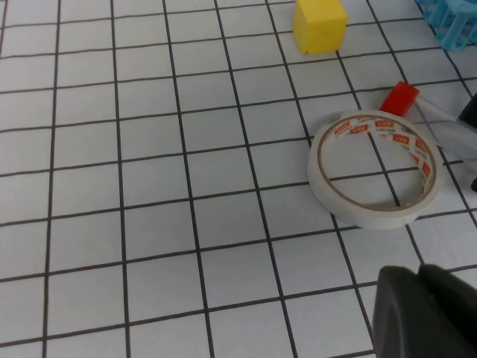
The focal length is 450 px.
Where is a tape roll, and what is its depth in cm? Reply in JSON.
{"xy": [384, 124], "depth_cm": 36.4}
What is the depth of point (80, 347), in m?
0.280
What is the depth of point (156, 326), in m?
0.288
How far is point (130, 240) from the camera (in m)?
0.319
